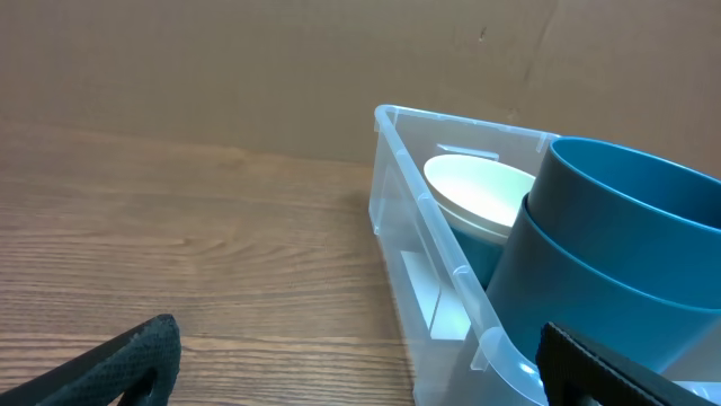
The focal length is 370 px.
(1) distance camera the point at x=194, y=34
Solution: 19.5 in
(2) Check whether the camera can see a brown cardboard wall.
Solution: yes
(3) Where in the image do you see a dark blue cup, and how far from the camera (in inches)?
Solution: x=608, y=254, 5.6 in
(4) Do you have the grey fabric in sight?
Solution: no
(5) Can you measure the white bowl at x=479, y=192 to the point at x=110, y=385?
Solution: 14.5 in
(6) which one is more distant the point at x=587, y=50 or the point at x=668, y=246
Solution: the point at x=587, y=50
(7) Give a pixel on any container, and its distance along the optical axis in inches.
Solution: x=417, y=230, 11.5 in
